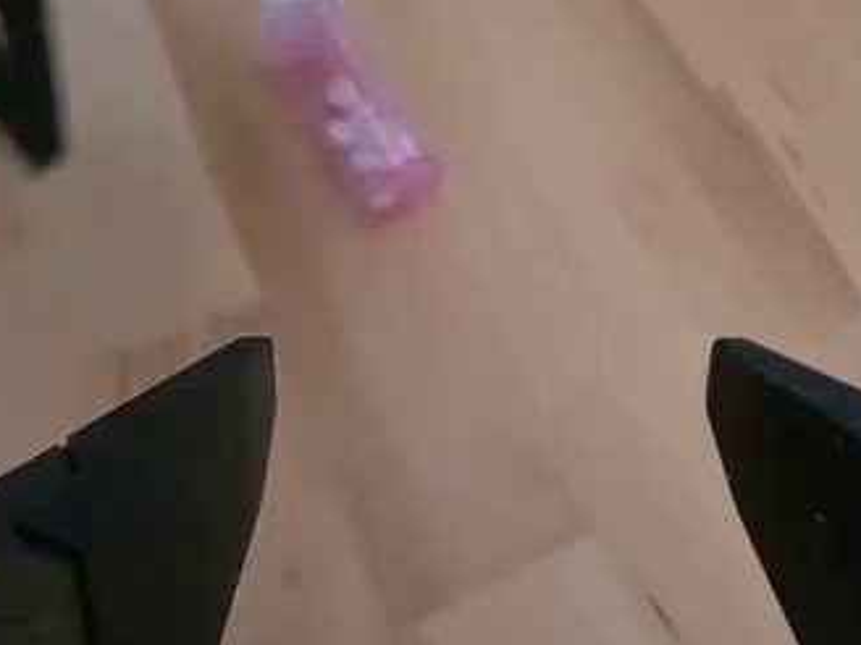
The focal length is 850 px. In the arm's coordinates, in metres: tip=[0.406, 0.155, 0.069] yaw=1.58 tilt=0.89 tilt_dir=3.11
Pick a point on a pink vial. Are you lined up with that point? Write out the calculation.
Pink vial: pixel (384, 166)
Where the gripper would land if it went straight down: (452, 505)
Offset right in the picture: about -0.017 m
Offset up in the picture: about 0.081 m
Picture right, in the arm's axes = (cos(yaw), sin(yaw)) = (cos(1.58), sin(1.58)) = (-0.009, 1.000)
Picture up, in the arm's axes = (-sin(yaw), cos(yaw)) = (-1.000, -0.009)
Move = offset right * picture right + offset up * picture up = -0.017 * (-0.009, 1.000) + 0.081 * (-1.000, -0.009) = (-0.081, -0.018) m
Target = tip + move = (0.406, 0.155) + (-0.081, -0.018) = (0.325, 0.137) m
Length of the move = sqrt((-0.081)^2 + (-0.018)^2) = 0.083 m
Lined up (within 0.02 m)? 0.083 >= 0.02, so no
